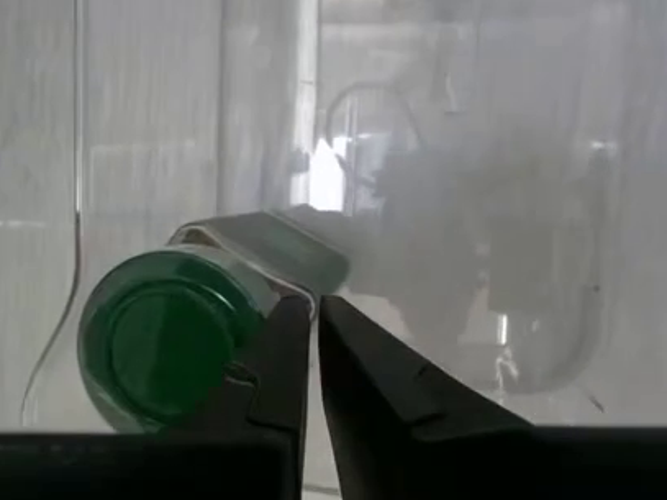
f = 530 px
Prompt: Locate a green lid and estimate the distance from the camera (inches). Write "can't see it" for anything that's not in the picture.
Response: (166, 343), 4.4 inches

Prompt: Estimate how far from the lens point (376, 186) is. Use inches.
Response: 8.3 inches

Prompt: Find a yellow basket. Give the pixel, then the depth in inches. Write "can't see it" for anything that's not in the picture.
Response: can't see it

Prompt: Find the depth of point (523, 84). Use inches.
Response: 7.9 inches

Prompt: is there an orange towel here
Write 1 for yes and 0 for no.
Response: 0

